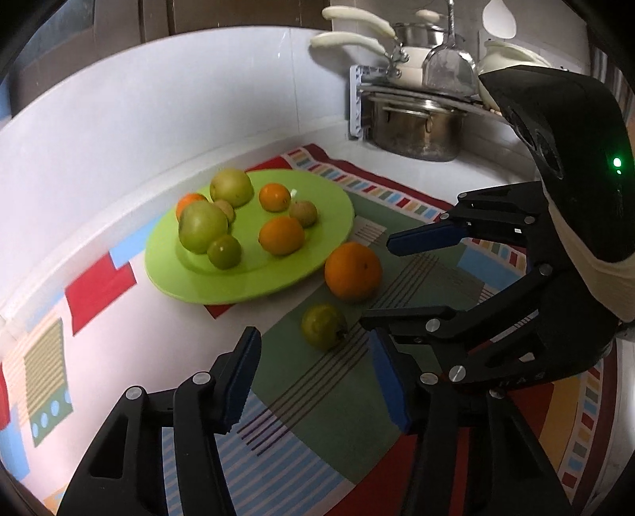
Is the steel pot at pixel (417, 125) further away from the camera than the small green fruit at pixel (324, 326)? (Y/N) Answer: Y
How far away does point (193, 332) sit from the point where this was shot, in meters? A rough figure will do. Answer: about 0.17 m
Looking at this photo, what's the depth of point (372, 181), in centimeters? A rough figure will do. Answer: about 32 cm
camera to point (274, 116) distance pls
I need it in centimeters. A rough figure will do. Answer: about 34 cm
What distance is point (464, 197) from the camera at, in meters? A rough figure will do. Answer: about 0.15 m
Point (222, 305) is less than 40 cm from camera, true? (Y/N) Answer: Y
